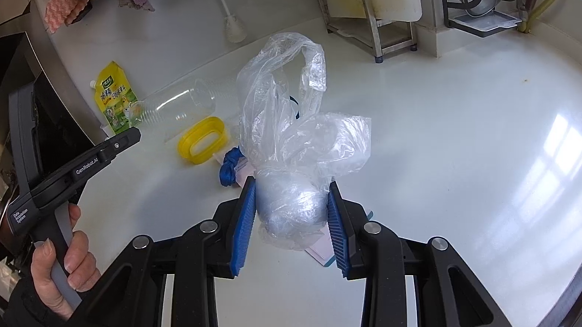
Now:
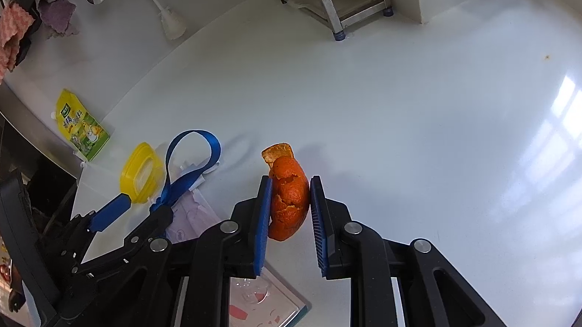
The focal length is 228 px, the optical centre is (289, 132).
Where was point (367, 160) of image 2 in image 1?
[401, 128]
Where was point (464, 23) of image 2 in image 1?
[467, 59]
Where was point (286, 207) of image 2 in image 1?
moved
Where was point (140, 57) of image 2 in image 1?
[197, 51]
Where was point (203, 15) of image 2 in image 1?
[262, 29]
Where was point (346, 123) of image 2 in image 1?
[386, 109]
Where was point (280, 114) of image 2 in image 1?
[337, 102]
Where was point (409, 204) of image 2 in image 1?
[430, 151]
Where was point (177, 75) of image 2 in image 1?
[228, 74]
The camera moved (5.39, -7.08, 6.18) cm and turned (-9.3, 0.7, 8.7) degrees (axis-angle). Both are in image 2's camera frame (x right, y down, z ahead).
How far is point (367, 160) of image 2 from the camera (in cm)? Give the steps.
Same point in image 1: (401, 128)
Lens distortion: too large to triangulate
Depth ~ 14.0 cm
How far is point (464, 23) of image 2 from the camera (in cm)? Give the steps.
Same point in image 1: (467, 59)
Lens distortion: too large to triangulate
Depth ~ 16.5 cm
